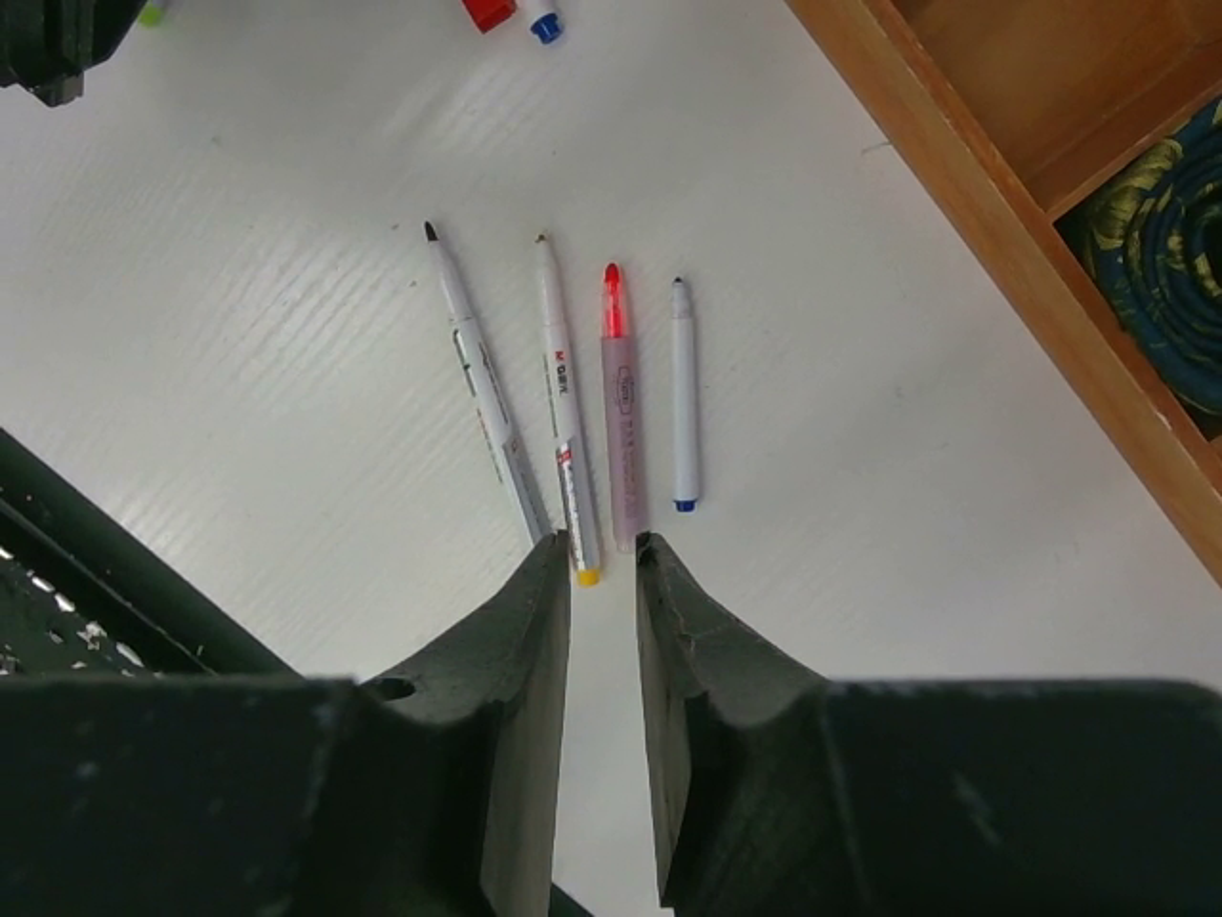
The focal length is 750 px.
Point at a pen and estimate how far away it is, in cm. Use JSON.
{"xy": [558, 354], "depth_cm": 26.4}
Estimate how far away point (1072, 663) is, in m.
0.28
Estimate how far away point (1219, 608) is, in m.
0.28
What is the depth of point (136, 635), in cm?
32.3
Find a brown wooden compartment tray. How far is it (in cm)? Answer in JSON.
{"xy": [1016, 104], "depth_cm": 23.6}
